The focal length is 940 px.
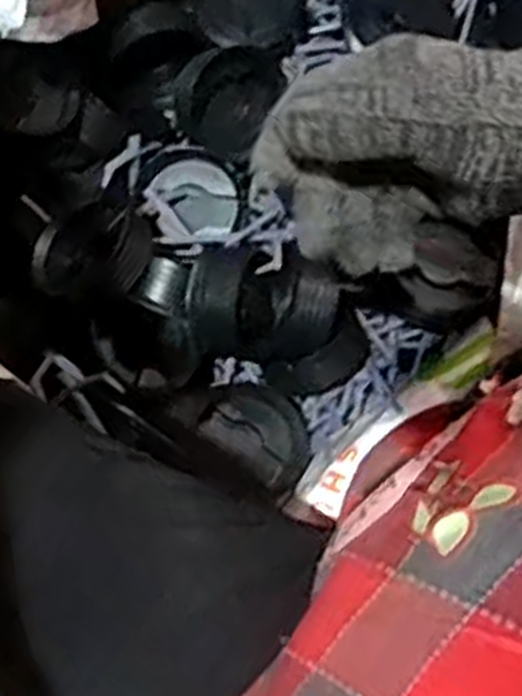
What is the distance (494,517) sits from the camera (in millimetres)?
284

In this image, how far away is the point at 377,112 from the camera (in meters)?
0.348

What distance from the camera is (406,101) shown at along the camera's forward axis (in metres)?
0.345

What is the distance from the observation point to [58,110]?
590 mm

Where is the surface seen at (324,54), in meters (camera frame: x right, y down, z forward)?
(0.045, -0.212, 0.665)

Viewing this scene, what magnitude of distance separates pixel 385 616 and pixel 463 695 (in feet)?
0.144

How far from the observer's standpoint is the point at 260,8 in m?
0.647

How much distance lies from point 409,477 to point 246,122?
34.0 cm

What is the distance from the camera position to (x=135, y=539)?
0.398 m

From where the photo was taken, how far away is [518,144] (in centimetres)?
35.0

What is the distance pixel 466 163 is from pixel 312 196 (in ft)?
0.224

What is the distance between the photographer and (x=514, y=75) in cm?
34.8

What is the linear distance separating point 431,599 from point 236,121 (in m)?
0.407

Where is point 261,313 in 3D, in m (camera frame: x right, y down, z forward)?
(-0.001, -0.022, 0.581)

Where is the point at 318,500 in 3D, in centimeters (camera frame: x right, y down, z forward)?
(3.3, 9.1, 59.1)

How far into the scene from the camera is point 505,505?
28.7cm
